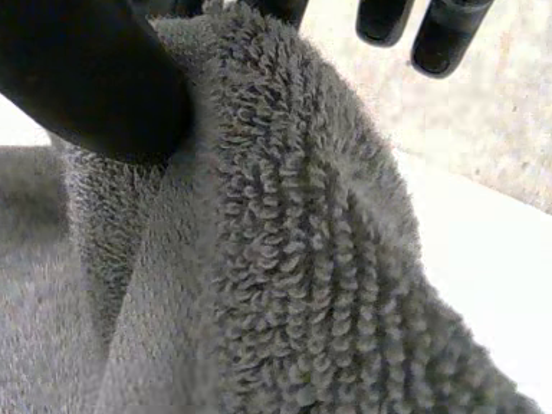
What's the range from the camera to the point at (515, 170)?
around 61.5 centimetres
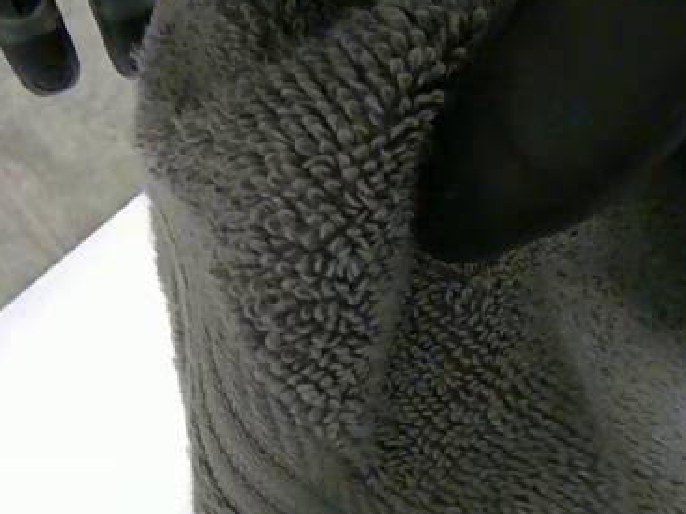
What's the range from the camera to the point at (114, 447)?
around 41.0 centimetres
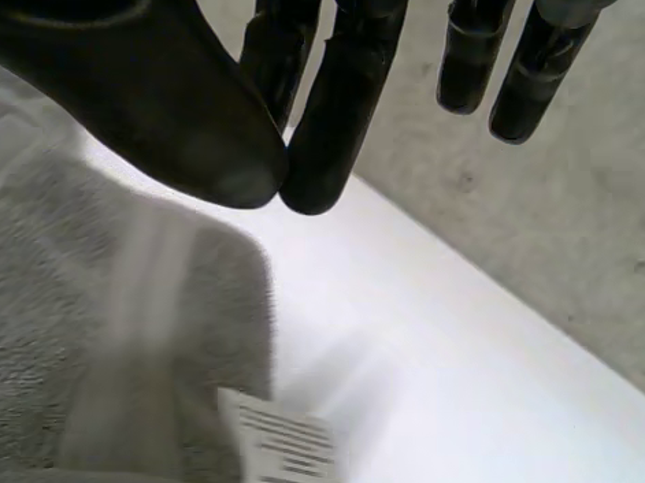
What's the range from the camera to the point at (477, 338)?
around 51.7 centimetres
